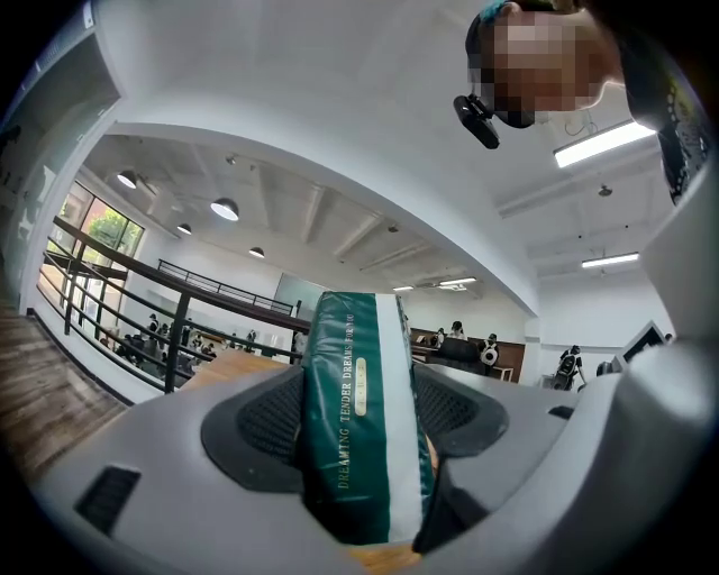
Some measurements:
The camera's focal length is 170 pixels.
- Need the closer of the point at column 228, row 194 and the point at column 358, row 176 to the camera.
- The point at column 358, row 176.
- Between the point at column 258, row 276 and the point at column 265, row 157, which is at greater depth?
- The point at column 258, row 276.
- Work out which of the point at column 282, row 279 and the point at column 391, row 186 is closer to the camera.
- The point at column 391, row 186.
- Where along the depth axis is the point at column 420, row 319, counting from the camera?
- 6.25 m.
